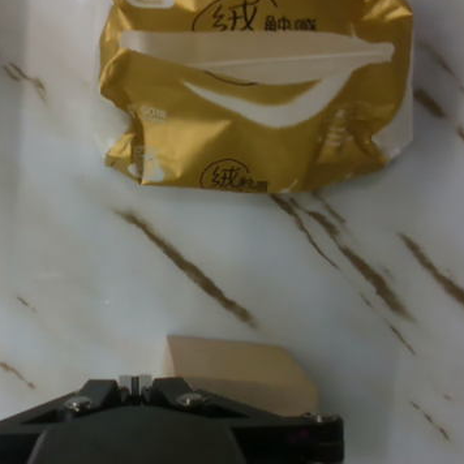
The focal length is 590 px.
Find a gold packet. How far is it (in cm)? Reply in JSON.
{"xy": [256, 81], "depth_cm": 22.4}
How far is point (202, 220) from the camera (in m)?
0.290
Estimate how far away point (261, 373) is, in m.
0.250
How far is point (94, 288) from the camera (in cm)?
29.2
